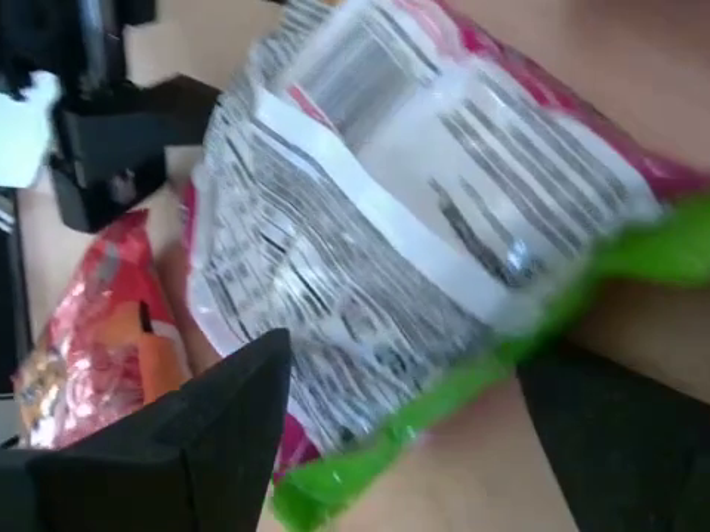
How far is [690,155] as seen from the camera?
81 millimetres

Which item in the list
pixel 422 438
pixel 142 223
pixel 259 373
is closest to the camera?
pixel 259 373

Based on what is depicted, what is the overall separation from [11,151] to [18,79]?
295 mm

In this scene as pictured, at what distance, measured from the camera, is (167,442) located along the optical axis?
5.7 centimetres

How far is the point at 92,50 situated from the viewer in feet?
0.615

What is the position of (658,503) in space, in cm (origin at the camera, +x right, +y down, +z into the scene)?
(4.3, 3.4, 6.6)

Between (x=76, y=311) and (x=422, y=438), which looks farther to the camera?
(x=76, y=311)

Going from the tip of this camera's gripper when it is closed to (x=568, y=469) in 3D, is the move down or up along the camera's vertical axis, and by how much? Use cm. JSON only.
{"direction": "down", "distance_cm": 1.9}

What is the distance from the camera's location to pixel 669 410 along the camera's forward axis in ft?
0.210

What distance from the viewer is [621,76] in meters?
0.091

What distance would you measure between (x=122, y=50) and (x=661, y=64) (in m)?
0.190

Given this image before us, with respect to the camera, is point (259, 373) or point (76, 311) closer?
point (259, 373)

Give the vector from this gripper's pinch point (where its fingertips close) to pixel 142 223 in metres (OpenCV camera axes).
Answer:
(-0.111, -0.038, 0.115)

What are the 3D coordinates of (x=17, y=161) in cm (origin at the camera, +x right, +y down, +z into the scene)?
(-29.3, -9.0, 42.2)

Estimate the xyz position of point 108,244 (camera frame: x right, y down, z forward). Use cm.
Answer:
(-10.8, -0.9, 21.4)

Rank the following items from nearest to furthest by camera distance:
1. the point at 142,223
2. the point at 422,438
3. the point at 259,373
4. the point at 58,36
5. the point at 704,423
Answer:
the point at 704,423 → the point at 259,373 → the point at 422,438 → the point at 58,36 → the point at 142,223

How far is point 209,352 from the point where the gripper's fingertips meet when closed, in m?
0.109

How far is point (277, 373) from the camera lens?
87mm

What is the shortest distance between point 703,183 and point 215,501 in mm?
90

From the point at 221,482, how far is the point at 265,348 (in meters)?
0.029

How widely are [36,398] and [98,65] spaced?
153mm

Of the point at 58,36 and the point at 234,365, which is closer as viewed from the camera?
the point at 234,365

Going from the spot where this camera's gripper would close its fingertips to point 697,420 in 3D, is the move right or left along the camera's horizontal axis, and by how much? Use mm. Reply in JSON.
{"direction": "right", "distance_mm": 31}

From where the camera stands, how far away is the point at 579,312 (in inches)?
3.63

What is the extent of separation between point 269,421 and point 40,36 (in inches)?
6.89

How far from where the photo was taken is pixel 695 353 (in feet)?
0.249

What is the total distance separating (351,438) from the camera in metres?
0.103
